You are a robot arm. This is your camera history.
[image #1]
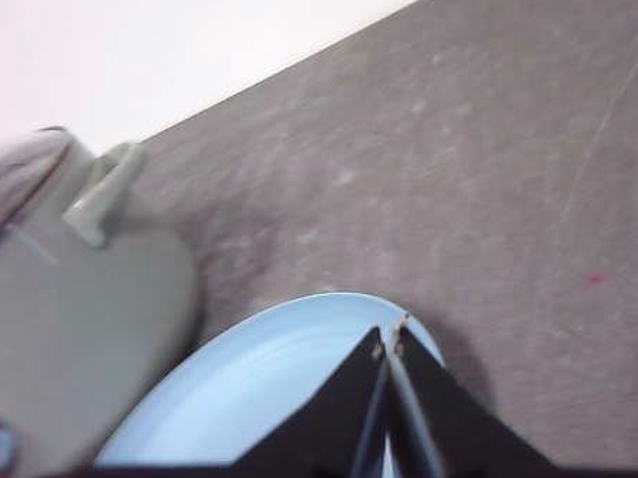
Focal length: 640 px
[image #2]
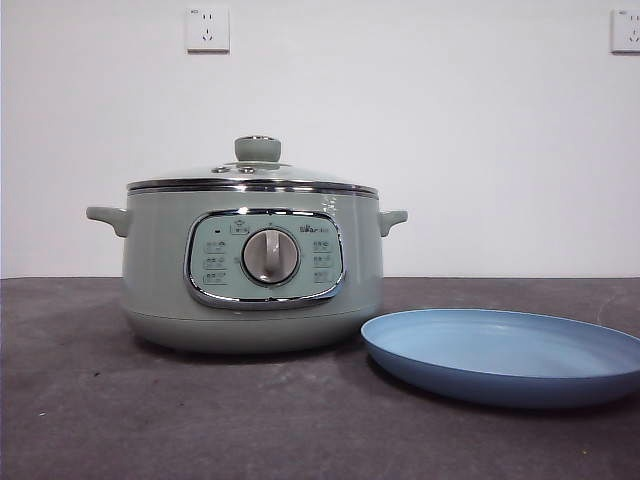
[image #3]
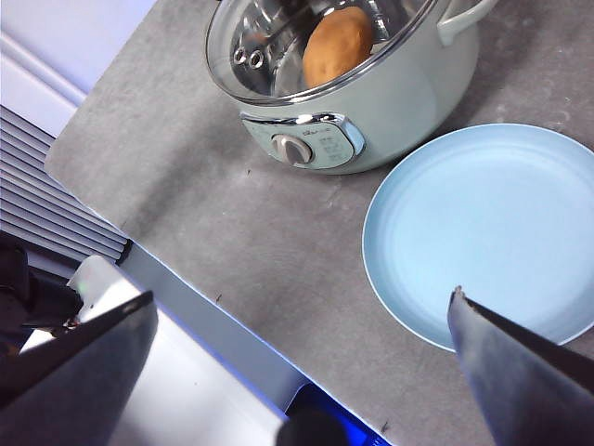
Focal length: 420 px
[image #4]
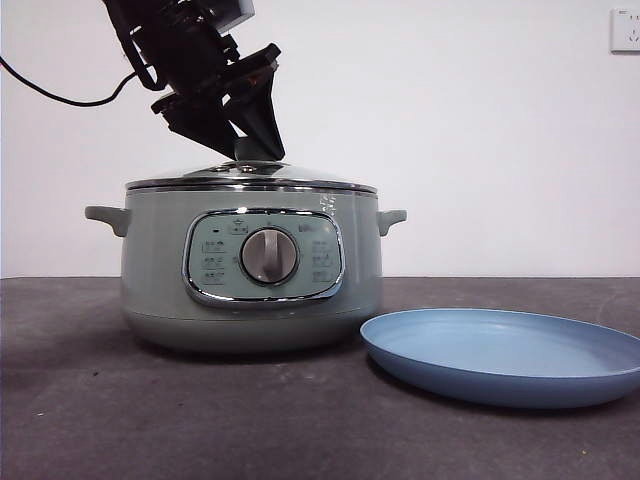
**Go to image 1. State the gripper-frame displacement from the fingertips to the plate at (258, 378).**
Left by 7.0 cm, down by 13.2 cm and forward by 17.5 cm

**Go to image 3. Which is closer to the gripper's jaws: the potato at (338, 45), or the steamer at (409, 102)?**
The steamer

